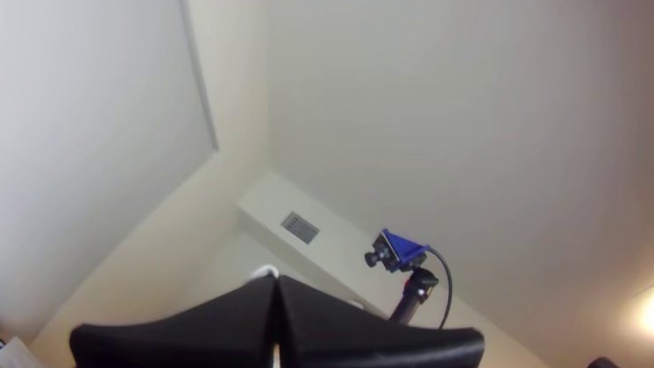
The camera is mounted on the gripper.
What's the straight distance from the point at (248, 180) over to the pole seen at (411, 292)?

165.5 cm

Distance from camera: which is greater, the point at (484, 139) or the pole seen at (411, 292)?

the point at (484, 139)

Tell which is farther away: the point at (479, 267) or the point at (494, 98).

the point at (479, 267)

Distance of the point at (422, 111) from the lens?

111.9 cm

